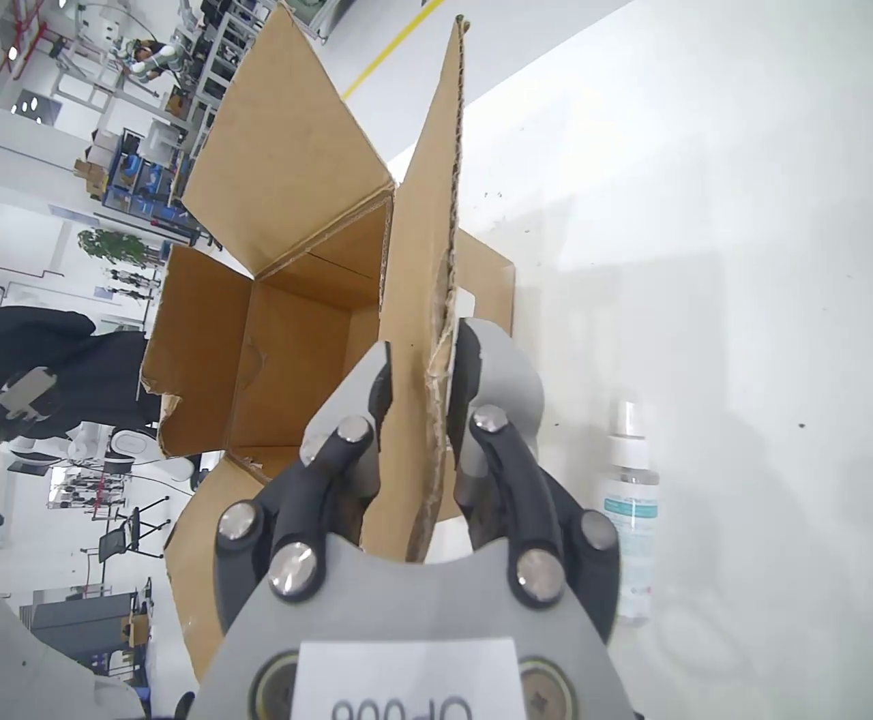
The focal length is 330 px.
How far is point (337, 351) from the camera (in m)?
0.50
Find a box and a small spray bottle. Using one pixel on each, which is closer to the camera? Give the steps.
Box: pixel (350, 261), depth ≈ 34.7 cm
Small spray bottle: pixel (629, 486), depth ≈ 20.8 cm
Depths: 20.8 < 34.7
Closer to the camera: small spray bottle
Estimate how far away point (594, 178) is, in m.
0.28
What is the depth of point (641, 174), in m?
0.25
